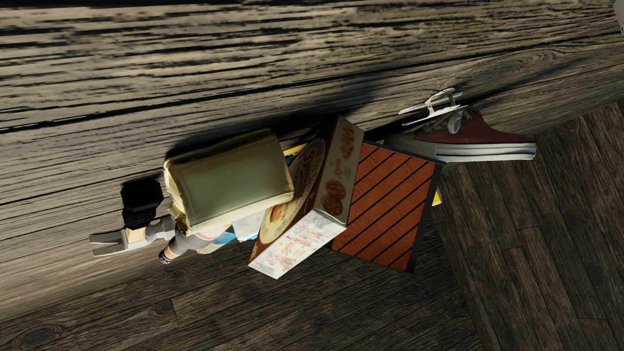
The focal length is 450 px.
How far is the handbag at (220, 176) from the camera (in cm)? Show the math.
Opposite edges: (168, 210), (288, 171)
True size across the view ≈ 13.3 cm
Size in the image = √((288 − 168)² + (210 − 171)²) = 126 px
Distance = focal length × true size / size in the image = 450 × 13.3 / 126 = 47.5 cm
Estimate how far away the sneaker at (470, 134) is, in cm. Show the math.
Opposite edges: (384, 143), (534, 137)
True size across the view ≈ 24.3 cm
Size in the image = √((534 − 384)² + (143 − 137)²) = 150 px
Distance = focal length × true size / size in the image = 450 × 24.3 / 150 = 72.9 cm
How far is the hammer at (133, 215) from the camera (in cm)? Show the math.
Opposite edges: (89, 240), (171, 217)
True size across the view ≈ 11.9 cm
Size in the image = √((171 − 89)² + (240 − 217)²) = 85 px
Distance = focal length × true size / size in the image = 450 × 11.9 / 85 = 63.0 cm
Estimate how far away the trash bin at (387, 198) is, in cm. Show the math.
Opposite edges: (402, 150), (370, 261)
True size across the view ≈ 18.5 cm
Size in the image = √((402 − 370)² + (261 − 150)²) = 116 px
Distance = focal length × true size / size in the image = 450 × 18.5 / 116 = 71.8 cm
